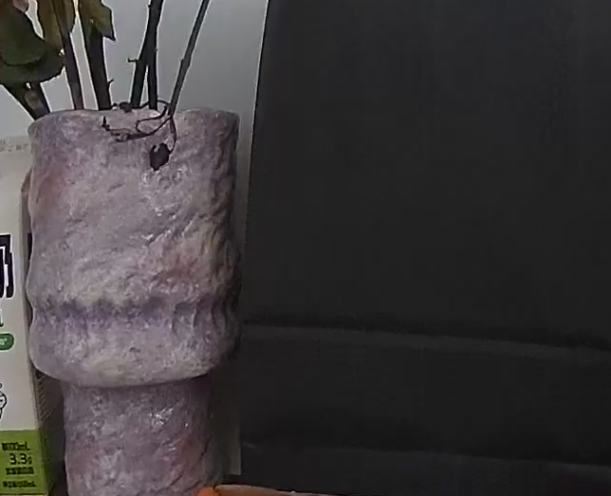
**Question:** Is pixel (499, 453) or is pixel (227, 462) the farther one from the camera? Answer in a sentence.
**Answer:** It's pixel (227, 462).

**Question:** How far into the scene is pixel (220, 284), counting from the camera? Answer in m. Tell me briefly.
**Answer:** About 0.40 metres from the camera.

**Question:** Quick one: depth of pixel (76, 335)? Answer in m. Answer in a sentence.
**Answer:** That's 0.37 metres.

**Question:** How far does pixel (74, 115) lie from the point of view of this shot? Answer in m. Answer in a sentence.
**Answer:** I'd say 0.35 metres.

**Question:** Taking depth into account, what's the distance between pixel (227, 462) and pixel (220, 284)? Answer in m. Tell me briefly.
**Answer:** ~0.12 metres

**Question:** How far into the scene is pixel (344, 77), counting from the camera? Answer in m. Tell me briefly.
**Answer:** About 0.35 metres.

**Question:** How far is pixel (168, 331) from where the picture was taken? Answer in m. Tell me briefly.
**Answer:** Depth: 0.37 metres.

